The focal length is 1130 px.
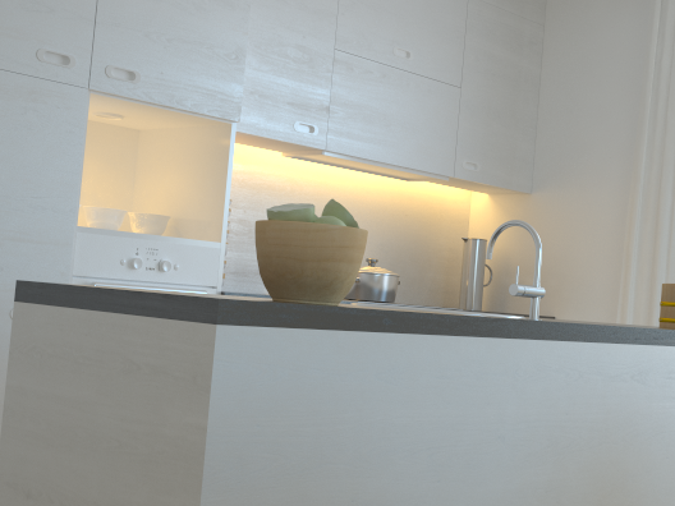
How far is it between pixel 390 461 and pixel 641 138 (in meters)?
3.43

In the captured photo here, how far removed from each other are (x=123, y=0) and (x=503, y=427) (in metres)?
2.13

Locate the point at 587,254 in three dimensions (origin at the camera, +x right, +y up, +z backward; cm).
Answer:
(119, -1, -530)

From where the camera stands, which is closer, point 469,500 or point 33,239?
point 469,500

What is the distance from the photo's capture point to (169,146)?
169 inches

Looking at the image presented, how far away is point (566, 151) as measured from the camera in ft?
17.8

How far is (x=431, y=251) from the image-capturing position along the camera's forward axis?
222 inches

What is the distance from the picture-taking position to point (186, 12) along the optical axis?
387cm

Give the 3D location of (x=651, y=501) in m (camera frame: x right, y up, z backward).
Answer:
(0.75, -0.59, -2.64)

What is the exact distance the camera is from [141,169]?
174 inches

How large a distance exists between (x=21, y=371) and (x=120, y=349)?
1.03ft

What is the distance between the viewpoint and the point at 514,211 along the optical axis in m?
5.64

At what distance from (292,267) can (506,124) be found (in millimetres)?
3589

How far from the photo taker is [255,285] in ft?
16.0

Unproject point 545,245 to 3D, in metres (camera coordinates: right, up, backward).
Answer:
(1.02, 0.03, -5.48)

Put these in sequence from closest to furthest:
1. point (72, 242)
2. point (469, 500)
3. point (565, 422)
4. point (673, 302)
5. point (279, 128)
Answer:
point (469, 500), point (565, 422), point (673, 302), point (72, 242), point (279, 128)

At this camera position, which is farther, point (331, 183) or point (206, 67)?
point (331, 183)

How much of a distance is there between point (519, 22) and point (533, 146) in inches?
24.1

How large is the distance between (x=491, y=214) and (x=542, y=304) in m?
0.57

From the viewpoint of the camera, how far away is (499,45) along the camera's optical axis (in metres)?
5.35

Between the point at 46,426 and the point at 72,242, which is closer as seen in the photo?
the point at 46,426

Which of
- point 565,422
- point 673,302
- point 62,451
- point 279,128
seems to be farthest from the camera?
point 279,128

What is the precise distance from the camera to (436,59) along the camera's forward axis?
5052 mm
